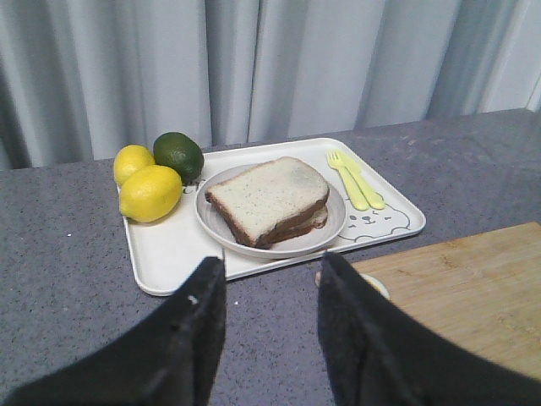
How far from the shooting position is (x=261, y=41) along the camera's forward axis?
2.129ft

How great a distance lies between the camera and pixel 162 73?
62.9 cm

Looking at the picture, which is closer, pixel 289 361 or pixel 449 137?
pixel 289 361

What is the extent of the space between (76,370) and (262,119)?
2.218 ft

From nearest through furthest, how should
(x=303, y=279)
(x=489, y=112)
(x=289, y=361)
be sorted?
(x=289, y=361) → (x=303, y=279) → (x=489, y=112)

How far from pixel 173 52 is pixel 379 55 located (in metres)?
0.37

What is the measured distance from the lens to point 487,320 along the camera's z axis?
1.378 ft

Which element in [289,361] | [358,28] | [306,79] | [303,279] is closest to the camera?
[289,361]

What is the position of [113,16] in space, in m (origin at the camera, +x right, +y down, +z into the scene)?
(-0.217, -0.231, 0.576)

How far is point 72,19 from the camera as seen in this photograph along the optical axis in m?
0.54

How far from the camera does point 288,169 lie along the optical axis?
544 millimetres

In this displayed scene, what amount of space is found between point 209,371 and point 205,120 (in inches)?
24.20

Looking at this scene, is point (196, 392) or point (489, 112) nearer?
point (196, 392)

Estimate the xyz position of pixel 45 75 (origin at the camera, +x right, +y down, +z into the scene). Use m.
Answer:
(-0.320, -0.153, 0.591)

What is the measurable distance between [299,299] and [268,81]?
0.38m

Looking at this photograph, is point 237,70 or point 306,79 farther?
point 306,79

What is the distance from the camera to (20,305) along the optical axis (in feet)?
1.35

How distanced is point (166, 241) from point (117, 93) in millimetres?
263

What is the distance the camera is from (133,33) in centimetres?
60.0

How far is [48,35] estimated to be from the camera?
0.57 meters

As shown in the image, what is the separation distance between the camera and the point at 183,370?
74 mm

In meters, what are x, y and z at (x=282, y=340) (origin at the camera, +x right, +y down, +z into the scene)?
(0.011, 0.149, 0.397)

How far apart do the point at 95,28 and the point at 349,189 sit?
0.41 m
